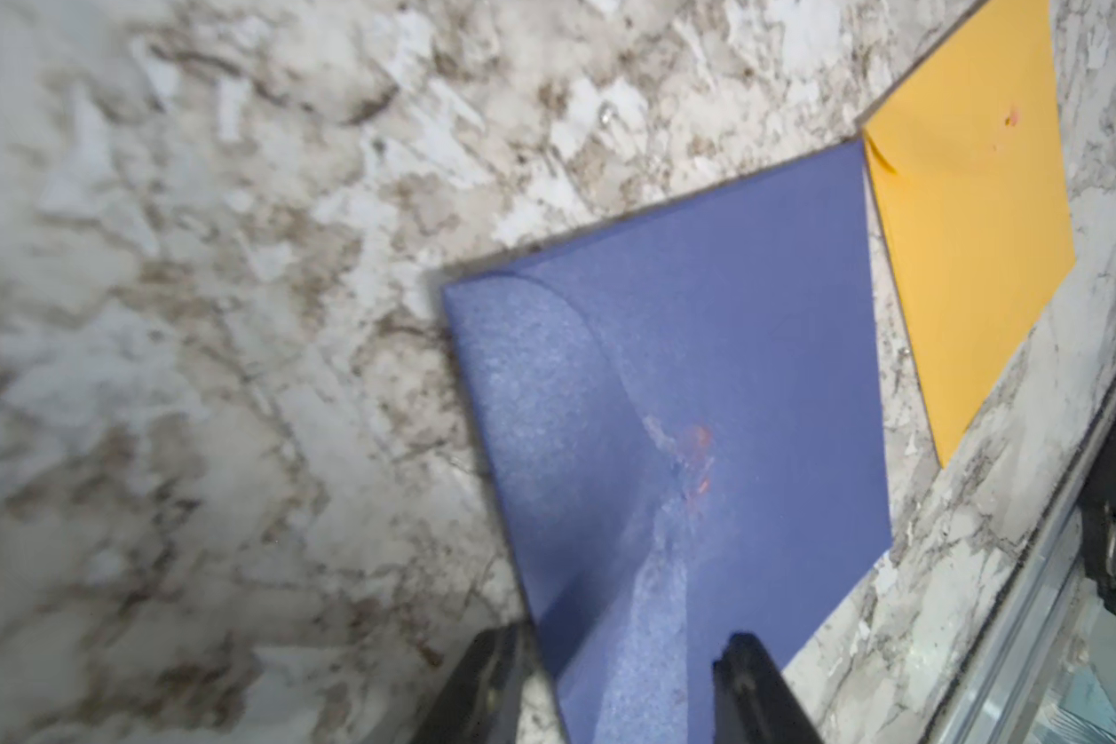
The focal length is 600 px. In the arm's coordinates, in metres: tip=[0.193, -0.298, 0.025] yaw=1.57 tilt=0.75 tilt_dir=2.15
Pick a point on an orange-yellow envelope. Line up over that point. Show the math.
Orange-yellow envelope: pixel (965, 145)
Going straight down, the gripper lands at: (569, 621)
Error right in the picture ≈ 0.135 m
Error up in the picture ≈ 0.089 m
Picture right, in the arm's axes = (cos(yaw), sin(yaw)) = (cos(1.57), sin(1.57)) = (0.001, 1.000)
Picture up, in the arm's axes = (-sin(yaw), cos(yaw)) = (-1.000, 0.001)
Move = error right · picture right + error up · picture up = 0.135 · (0.001, 1.000) + 0.089 · (-1.000, 0.001) = (-0.089, 0.135) m
Target = tip + move = (0.193, -0.298) + (-0.089, 0.135) = (0.104, -0.163) m
Length of the move = √((-0.089)² + 0.135²) = 0.162 m
Lined up before moving (within 0.02 m)? 0.162 ≥ 0.02, so no
